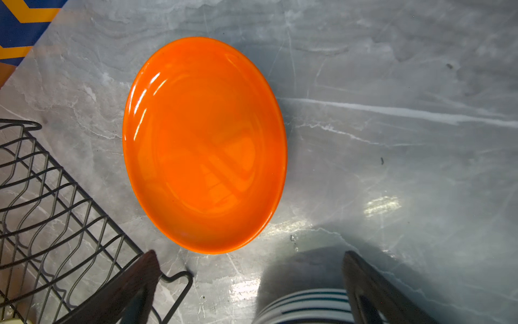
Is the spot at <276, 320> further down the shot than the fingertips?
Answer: Yes.
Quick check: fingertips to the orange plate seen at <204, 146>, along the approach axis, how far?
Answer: Looks like 0.078 meters.
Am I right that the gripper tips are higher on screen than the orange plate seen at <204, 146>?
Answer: No.
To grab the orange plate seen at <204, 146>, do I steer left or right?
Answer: Left, as far as I can tell.
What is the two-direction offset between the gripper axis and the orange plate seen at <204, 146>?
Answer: Move the gripper 0.038 meters to the left and 0.027 meters up.
